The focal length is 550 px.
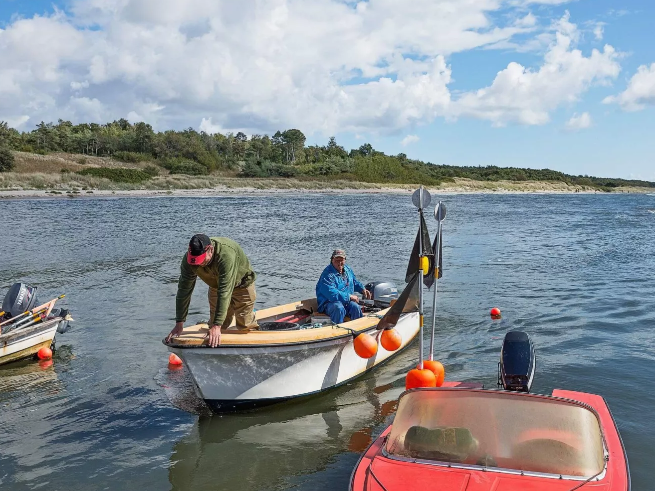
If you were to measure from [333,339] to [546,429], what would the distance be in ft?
11.9

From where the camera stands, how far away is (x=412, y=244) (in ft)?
81.6

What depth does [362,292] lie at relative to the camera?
33.9ft

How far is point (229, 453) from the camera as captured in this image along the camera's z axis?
20.3ft

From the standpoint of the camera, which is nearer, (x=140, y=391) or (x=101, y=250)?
(x=140, y=391)

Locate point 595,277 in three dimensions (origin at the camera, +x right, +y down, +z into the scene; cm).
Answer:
(785, 94, 1622)

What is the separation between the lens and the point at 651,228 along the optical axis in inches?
1283

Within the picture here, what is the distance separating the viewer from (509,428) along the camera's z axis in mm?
4263

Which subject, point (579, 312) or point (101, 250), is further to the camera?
point (101, 250)

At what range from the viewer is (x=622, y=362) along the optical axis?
889cm

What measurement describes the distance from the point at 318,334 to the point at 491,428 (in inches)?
134

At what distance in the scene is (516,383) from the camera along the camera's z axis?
5.72 metres

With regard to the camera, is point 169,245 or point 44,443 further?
point 169,245

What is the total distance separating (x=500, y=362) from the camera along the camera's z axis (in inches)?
241

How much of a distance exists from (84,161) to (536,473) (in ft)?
269

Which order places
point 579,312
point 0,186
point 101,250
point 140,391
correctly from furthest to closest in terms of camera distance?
point 0,186, point 101,250, point 579,312, point 140,391

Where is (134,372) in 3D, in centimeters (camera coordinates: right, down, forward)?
(-303, 199, 872)

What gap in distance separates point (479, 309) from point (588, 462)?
8.68m

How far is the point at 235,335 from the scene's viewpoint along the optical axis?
6820mm

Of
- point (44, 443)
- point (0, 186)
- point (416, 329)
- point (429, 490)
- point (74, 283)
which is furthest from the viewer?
point (0, 186)

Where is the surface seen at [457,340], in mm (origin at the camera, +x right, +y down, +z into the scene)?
(2458, 1798, 10497)

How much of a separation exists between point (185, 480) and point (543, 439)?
3.54 m

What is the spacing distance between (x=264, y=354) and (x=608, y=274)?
13.3 metres
